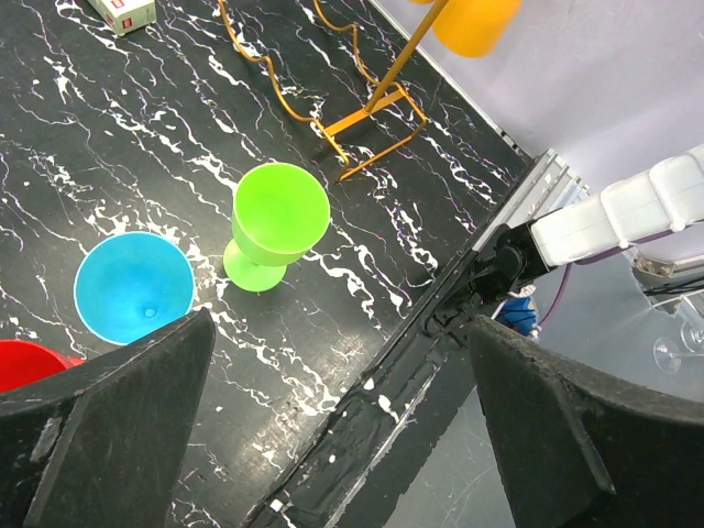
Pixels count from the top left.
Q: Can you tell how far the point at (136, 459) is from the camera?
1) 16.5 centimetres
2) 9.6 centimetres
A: 2) 9.6 centimetres
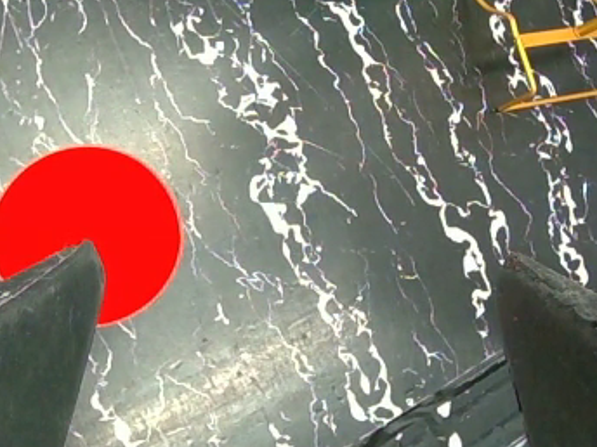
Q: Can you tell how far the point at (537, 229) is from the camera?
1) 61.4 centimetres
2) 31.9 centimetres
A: 1) 61.4 centimetres
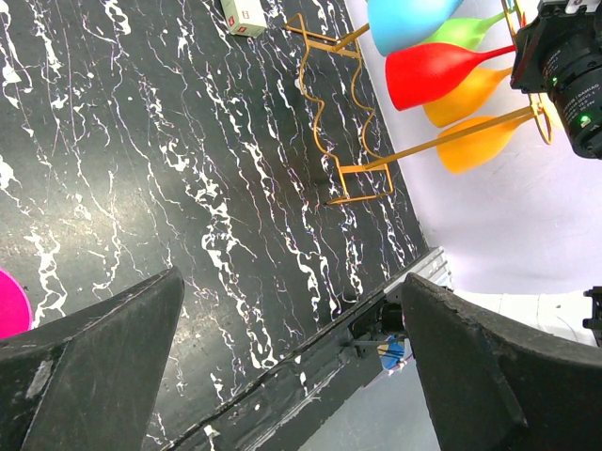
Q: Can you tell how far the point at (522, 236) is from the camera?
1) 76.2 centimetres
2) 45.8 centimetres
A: 1) 76.2 centimetres
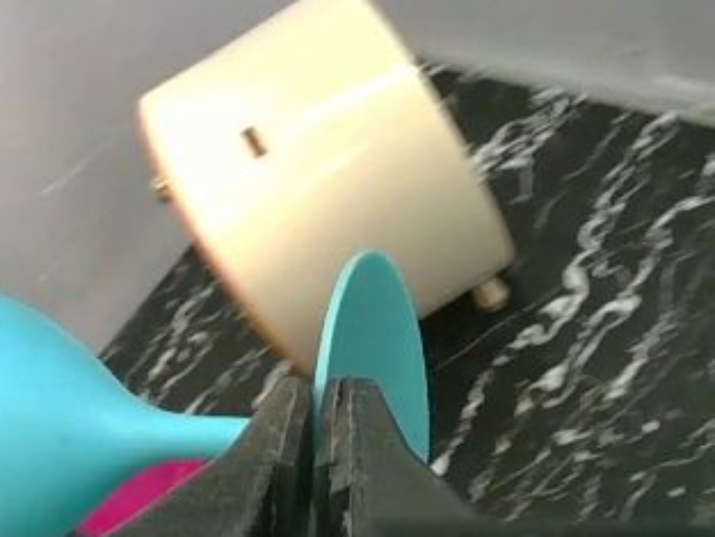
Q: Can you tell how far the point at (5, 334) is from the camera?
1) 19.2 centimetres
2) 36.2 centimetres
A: 1) 19.2 centimetres
